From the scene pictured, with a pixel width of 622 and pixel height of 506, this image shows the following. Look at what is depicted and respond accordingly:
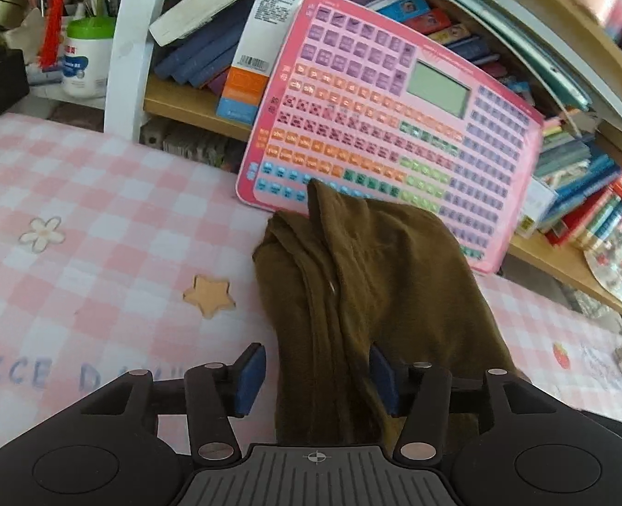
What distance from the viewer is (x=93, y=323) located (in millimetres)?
174

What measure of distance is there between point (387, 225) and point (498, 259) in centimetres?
21.0

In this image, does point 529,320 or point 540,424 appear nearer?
point 540,424

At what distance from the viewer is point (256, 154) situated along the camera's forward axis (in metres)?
0.289

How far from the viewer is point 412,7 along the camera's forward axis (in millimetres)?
289

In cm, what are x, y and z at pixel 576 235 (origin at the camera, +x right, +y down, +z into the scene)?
(50.5, -4.0, 51.5)

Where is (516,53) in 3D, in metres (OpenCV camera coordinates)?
(0.206, -0.206, 0.262)

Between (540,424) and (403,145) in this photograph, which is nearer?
(540,424)

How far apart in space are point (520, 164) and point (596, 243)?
0.333m

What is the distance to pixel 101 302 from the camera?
186mm

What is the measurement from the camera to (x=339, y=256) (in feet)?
0.649

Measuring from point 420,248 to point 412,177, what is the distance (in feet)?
0.357

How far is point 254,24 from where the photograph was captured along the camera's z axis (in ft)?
0.867

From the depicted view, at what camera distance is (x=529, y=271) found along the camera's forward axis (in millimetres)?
444

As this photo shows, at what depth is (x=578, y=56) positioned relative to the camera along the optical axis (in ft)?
0.986

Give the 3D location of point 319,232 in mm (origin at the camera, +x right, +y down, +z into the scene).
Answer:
(5, -13, 218)

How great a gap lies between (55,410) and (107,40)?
389 millimetres

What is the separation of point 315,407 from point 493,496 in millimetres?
107

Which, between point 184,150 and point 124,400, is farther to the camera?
point 184,150

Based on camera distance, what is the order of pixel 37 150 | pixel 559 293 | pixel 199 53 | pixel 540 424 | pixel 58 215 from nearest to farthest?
pixel 540 424
pixel 58 215
pixel 37 150
pixel 199 53
pixel 559 293

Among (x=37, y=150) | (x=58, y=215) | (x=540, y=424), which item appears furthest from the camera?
(x=37, y=150)

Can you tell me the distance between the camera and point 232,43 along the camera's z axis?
0.320m

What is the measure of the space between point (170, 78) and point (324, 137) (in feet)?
0.731
